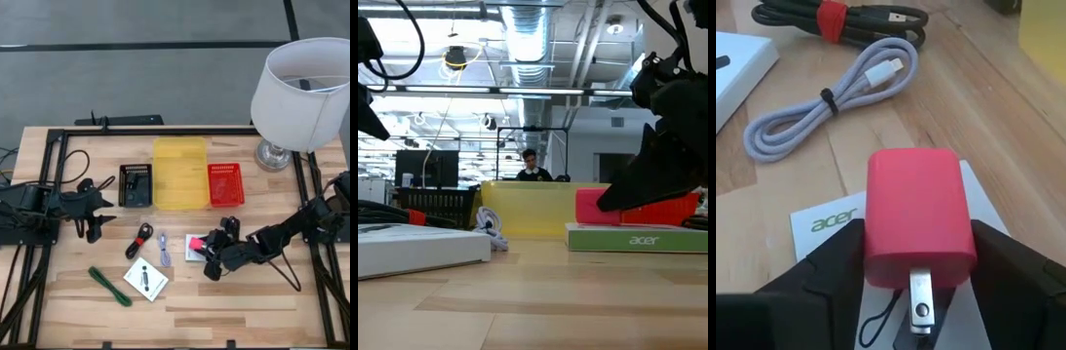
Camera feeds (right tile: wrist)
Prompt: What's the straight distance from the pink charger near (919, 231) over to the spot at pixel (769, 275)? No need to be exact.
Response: Roughly 84 mm

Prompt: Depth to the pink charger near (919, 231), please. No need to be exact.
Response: Roughly 88 mm

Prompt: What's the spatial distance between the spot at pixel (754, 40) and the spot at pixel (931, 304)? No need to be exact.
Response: Roughly 214 mm

